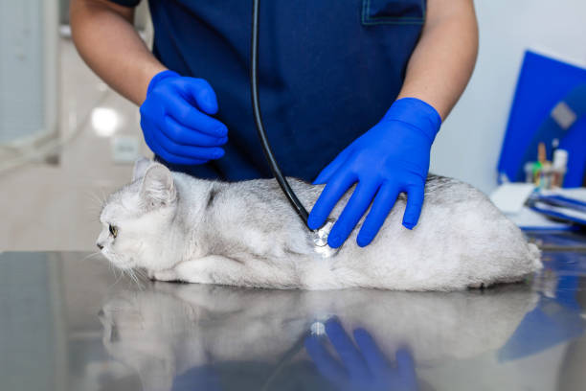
how far is the spot at pixel (214, 205) from the white cat located at (288, 248) in real life
In inches, please. Number only. -> 4.0
Report the point-to-point distance between the spot at pixel (473, 257) and the blue latex glove located at (380, 172). In inches, please. Number only. -> 5.1
Report the depth value at the white cat. In inches, please. Number only. -> 28.2
Give me the range from the camera to the blue latex glove located at (380, 172). In inches, please. Number only. -> 28.8
For this image, determine the depth of the spot at pixel (214, 205). In inches, please. Number only. -> 29.9
How far away does the spot at pixel (478, 217) sit from the point where this was shot (inches)? Number only. -> 29.2
Give the depth of the spot at pixel (197, 246) relative to the camera. In inches, please. Number only. -> 29.4
what is distance of the spot at pixel (473, 257) to the camera
In inches, please. Number only. -> 28.6
